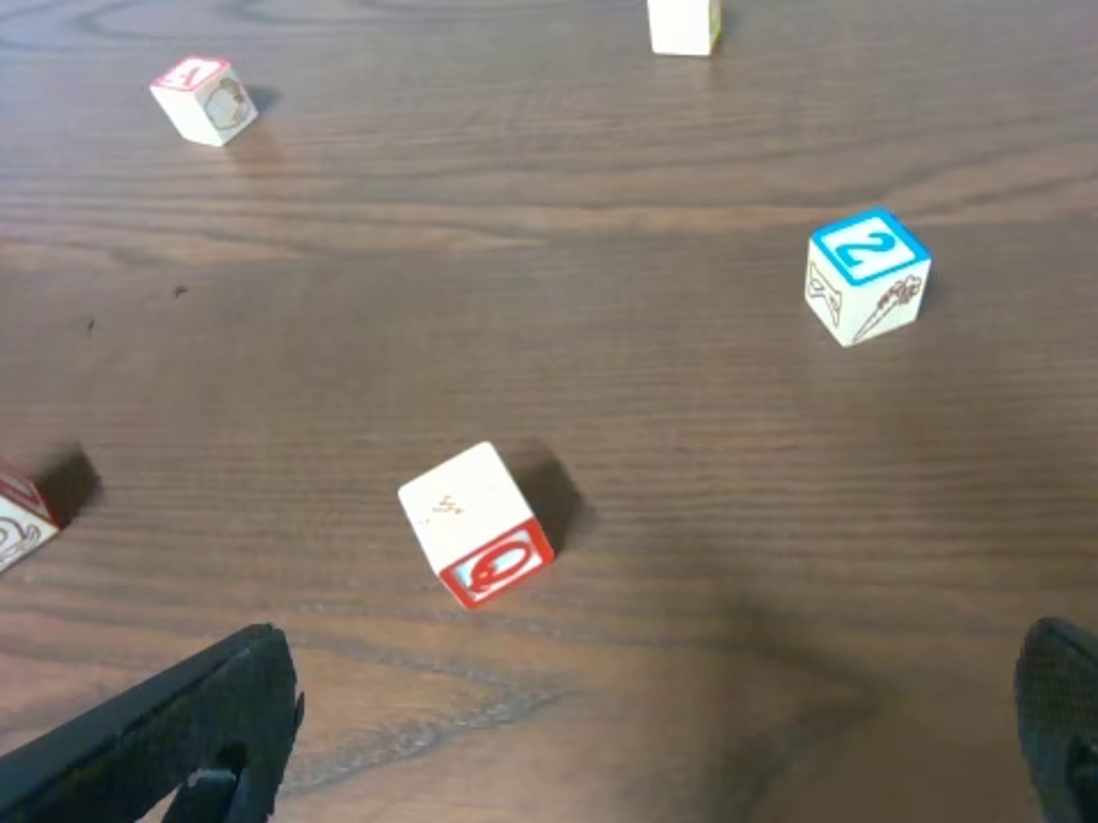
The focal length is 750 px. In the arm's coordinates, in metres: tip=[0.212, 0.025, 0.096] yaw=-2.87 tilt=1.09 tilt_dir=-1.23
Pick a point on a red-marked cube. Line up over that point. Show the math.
Red-marked cube: pixel (481, 526)
Where the gripper would land: (703, 819)
Gap right in the picture ≈ -0.057 m
Gap up in the picture ≈ 0.068 m
Picture right, in the arm's axes = (cos(yaw), sin(yaw)) = (cos(-2.87), sin(-2.87)) = (-0.963, -0.268)
Picture up, in the arm's axes = (-sin(yaw), cos(yaw)) = (0.268, -0.963)
Move = gap right · picture right + gap up · picture up = -0.057 · (-0.963, -0.268) + 0.068 · (0.268, -0.963) = (0.073, -0.050) m
Target = tip + move = (0.212, 0.025) + (0.073, -0.050) = (0.285, -0.025) m
Length of the move = √(0.073² + (-0.050)²) = 0.088 m
Lined up before moving (within 0.02 m)? 0.088 ≥ 0.02, so no
